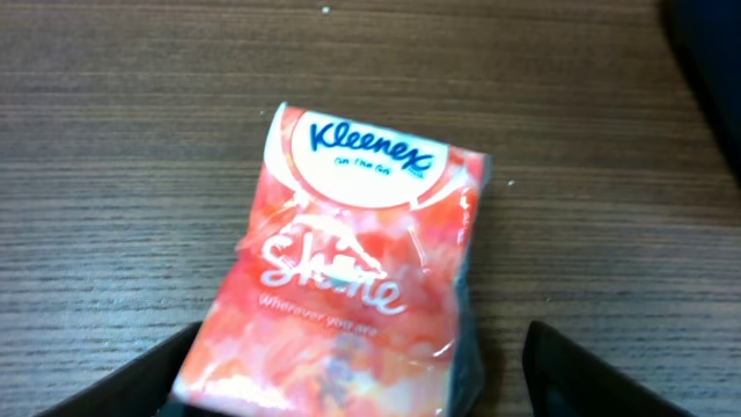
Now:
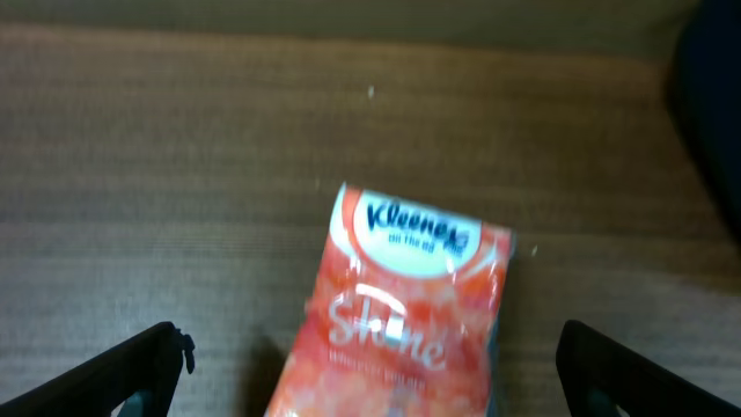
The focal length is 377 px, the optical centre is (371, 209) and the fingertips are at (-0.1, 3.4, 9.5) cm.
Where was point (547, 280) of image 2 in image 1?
[524, 214]
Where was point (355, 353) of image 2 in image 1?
[293, 296]
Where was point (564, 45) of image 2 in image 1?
out of view
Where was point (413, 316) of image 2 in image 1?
[364, 252]
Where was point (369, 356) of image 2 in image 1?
[310, 299]
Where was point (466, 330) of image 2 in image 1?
[428, 266]
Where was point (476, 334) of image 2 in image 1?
[441, 270]
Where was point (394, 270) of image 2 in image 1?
[340, 198]
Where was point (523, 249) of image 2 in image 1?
[498, 181]
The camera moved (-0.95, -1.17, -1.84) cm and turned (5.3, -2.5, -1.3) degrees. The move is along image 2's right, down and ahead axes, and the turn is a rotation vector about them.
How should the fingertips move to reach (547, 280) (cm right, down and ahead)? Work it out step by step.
Same point in image 1: (524, 214)
Lens distortion: small
Corrected for the turn = (524, 214) rotated by (-5.3, 2.5, 1.3) degrees = (544, 253)
Disparity in y = 253 − 280 = -27 px
Pixels from centre = 253 − 209 = 44 px
Depth = (focal length × move down − pixels from centre × move ahead) ÷ disparity = (377 × (-1.17) − 44 × (-1.84)) ÷ (-27) = (-441.09 − (-80.96)) ÷ (-27) = -360.13 ÷ (-27) = 13.3 cm
Right of the camera = (x − centre x) × depth ÷ focal length = (547 − 371) × 13.3 ÷ 377 = 6.2 cm
Down from the camera = (y − centre y) × depth ÷ focal length = (280 − 209) × 13.3 ÷ 377 = 2.5 cm
From the fingertips = (right, down, depth) − fingertips = (6.2, 2.5, 13.3) − (-0.1, 3.4, 9.5) = (6.3, -0.9, 3.8) cm
Would closing now pinch that exact spot? no
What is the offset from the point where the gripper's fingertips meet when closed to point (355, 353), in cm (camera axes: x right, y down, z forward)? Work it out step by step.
Same point in image 1: (293, 296)
Lens distortion: small
Corrected for the turn = (293, 296) rotated by (-5.3, 2.5, 1.3) degrees = (306, 331)
Disparity in x = 306 − 355 = -49 px
Pixels from centre = 306 − 371 = -65 px
Depth = (focal length × move right − pixels from centre × move ahead) ÷ disparity = (377 × (-0.95) − (-65) × (-1.84)) ÷ (-49) = (-358.15 − 119.6) ÷ (-49) = -477.75 ÷ (-49) = 9.8 cm
Right of the camera = (x − centre x) × depth ÷ focal length = (355 − 371) × 9.8 ÷ 377 = -0.4 cm
Down from the camera = (y − centre y) × depth ÷ focal length = (353 − 209) × 9.8 ÷ 377 = 3.7 cm
From the fingertips = (right, down, depth) − fingertips = (-0.4, 3.7, 9.8) − (-0.1, 3.4, 9.5) = (-0.3, 0.3, 0.3) cm
Would closing now pinch that exact spot? yes
